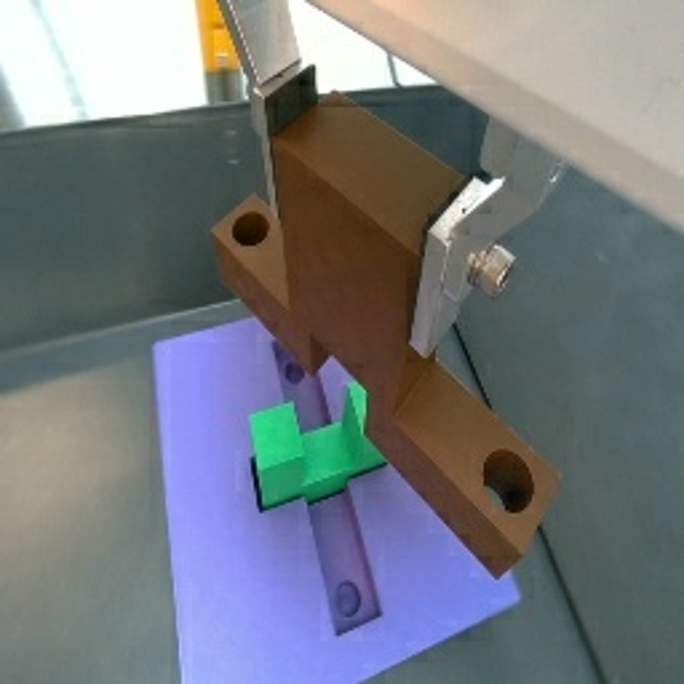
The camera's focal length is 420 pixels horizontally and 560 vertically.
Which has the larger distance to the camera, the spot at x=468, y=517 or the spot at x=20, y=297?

the spot at x=20, y=297

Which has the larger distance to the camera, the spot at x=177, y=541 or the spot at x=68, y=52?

the spot at x=68, y=52

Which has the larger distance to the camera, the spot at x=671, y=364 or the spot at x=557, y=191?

the spot at x=557, y=191

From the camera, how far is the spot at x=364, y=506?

31.2 centimetres

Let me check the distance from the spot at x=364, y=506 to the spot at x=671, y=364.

25.3 centimetres

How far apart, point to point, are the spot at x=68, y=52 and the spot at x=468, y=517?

44.3 centimetres

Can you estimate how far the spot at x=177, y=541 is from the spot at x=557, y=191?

40.4 centimetres

